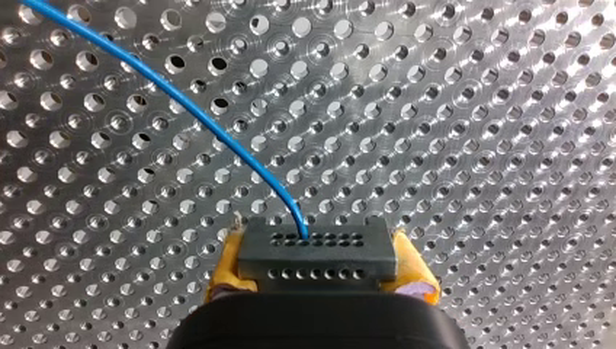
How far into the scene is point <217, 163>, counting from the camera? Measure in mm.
239 millimeters.

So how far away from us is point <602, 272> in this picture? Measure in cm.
31 centimeters.

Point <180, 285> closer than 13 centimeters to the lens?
No.

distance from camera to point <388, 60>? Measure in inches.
9 inches.

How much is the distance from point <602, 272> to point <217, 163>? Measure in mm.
280 millimeters.

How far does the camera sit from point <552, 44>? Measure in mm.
228 millimeters.

